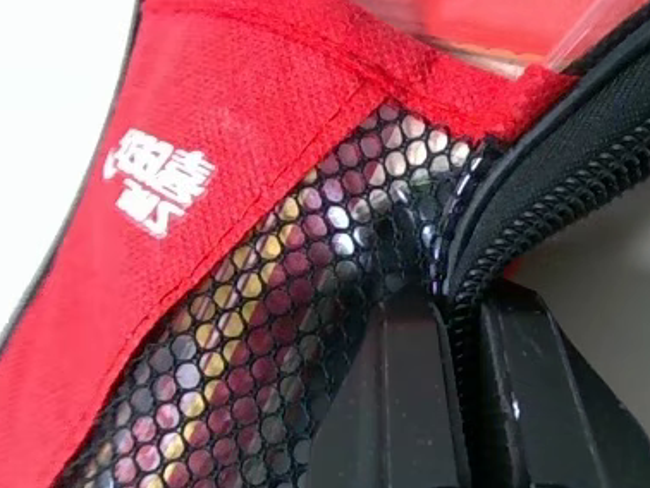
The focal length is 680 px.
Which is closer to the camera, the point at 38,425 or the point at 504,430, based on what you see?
the point at 504,430

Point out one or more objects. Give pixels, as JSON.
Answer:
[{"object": "mesh", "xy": [241, 449]}]

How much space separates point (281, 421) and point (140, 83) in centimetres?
7.0

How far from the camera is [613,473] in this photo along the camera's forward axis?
6.0 centimetres

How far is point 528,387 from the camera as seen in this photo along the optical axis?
6.7 centimetres

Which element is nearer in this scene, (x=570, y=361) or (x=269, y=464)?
(x=570, y=361)

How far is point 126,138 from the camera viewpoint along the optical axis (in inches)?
5.07

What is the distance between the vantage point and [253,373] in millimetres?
103

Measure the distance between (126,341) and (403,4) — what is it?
7.3cm

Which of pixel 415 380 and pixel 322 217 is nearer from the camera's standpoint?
pixel 415 380

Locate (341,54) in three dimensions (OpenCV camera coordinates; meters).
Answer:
(0.003, -0.028, 0.101)

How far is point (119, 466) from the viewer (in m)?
0.11

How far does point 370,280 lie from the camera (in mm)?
95

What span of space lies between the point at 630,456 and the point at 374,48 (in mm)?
65

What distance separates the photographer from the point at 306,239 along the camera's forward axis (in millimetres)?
99

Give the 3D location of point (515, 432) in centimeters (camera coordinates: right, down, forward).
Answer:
(1.8, 1.8, 6.4)

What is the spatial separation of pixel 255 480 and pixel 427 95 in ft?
0.20

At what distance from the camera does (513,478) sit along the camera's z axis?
0.06 m
